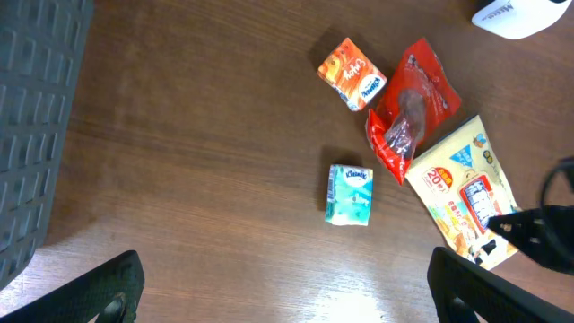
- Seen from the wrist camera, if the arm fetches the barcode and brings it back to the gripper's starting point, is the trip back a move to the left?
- yes
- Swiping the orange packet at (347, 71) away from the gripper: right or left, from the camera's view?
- right
